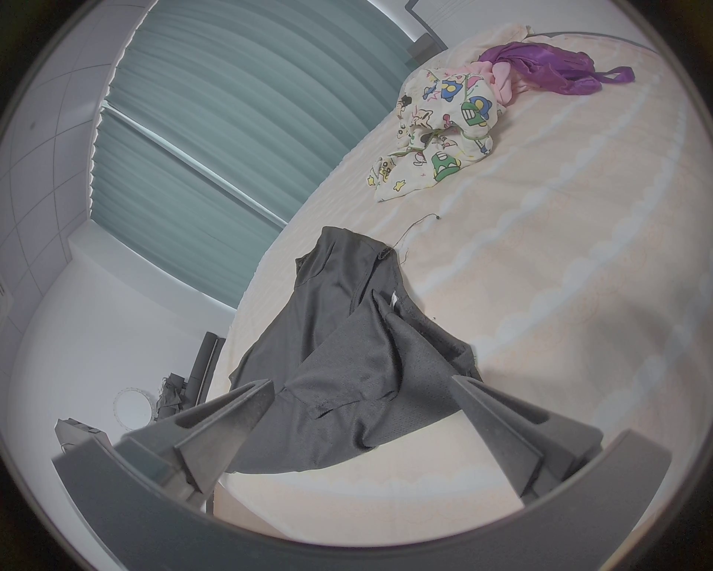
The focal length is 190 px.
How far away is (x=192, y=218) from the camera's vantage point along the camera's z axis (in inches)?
57.42

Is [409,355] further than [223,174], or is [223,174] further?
[223,174]

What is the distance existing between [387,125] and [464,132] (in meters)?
0.720

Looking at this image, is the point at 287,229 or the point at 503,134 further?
the point at 287,229

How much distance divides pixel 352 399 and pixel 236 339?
79.9 centimetres

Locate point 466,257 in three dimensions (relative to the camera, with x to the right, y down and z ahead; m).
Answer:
(0.097, -0.025, 0.156)

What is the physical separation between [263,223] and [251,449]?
70.64 inches

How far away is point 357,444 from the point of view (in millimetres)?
134

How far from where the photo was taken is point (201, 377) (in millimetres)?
1672

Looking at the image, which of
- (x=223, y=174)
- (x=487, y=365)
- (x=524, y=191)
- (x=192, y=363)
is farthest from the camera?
(x=192, y=363)

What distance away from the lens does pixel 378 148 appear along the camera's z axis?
57.4cm

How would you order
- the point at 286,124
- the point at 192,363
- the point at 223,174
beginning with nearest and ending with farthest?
the point at 286,124, the point at 223,174, the point at 192,363

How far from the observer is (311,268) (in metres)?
0.406

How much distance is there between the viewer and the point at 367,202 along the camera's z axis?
0.382 metres

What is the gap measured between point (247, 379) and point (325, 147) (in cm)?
155.1

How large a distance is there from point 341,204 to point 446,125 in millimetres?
360

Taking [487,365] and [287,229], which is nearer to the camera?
[487,365]

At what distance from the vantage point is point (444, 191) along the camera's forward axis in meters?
0.215

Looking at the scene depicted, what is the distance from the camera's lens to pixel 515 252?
122mm

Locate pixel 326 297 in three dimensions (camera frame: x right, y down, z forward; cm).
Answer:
(-4.6, 1.9, 29.7)

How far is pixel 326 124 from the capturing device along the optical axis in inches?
45.46

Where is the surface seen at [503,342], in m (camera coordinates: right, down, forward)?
(0.096, 0.037, 0.104)

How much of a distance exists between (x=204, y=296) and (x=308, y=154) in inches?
84.52
